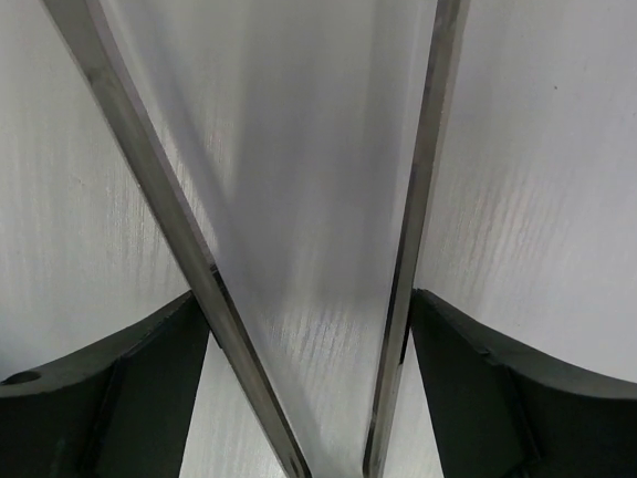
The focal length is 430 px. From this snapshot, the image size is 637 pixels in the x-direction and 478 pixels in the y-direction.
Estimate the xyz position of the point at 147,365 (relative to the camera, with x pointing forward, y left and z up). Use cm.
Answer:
(9.4, 3.8, -2.8)

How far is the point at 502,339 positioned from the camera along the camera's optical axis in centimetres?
10.0

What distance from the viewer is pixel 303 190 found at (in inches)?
5.34

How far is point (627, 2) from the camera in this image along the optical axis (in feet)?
0.388

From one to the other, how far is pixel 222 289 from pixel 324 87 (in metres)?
0.073

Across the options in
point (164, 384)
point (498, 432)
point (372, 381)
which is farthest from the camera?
point (372, 381)

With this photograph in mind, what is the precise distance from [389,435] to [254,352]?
0.064m

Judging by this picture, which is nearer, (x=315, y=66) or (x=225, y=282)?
(x=315, y=66)

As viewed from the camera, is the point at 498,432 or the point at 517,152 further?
the point at 517,152

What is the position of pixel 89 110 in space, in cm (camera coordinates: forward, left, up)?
(12.8, 6.8, 3.8)

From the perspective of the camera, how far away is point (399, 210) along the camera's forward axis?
0.138 metres

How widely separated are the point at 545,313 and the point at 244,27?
13.5cm

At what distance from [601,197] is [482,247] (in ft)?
0.130

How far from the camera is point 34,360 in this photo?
0.157 metres

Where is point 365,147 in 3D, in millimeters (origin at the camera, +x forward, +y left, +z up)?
(131, -14, 28)

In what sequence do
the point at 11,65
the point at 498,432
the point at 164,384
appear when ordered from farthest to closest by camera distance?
the point at 11,65 > the point at 164,384 > the point at 498,432

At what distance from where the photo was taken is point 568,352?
15.5cm

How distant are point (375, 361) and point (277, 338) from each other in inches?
1.45

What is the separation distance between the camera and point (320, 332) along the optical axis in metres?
0.152

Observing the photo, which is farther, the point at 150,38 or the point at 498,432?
the point at 150,38

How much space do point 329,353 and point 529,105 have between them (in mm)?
103

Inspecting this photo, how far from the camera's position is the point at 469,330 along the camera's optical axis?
0.106 m

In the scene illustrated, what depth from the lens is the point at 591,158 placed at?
13.2 cm
